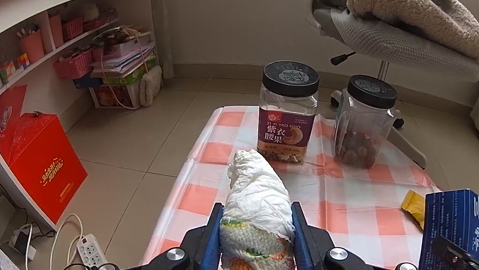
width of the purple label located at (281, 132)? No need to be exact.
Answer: Approx. 9 cm.
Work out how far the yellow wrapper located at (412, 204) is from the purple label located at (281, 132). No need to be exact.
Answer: Approx. 28 cm.
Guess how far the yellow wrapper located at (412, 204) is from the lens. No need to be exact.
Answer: Approx. 35 cm.
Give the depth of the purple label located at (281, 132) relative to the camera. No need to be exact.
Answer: Approx. 39 cm.
